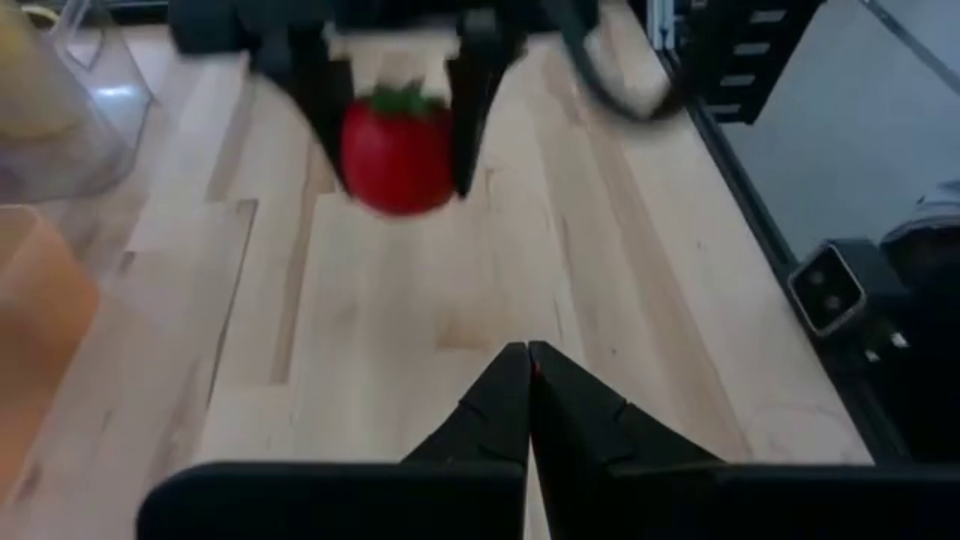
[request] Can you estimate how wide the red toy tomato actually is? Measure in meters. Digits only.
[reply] 0.05
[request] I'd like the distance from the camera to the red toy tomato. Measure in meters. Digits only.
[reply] 0.22
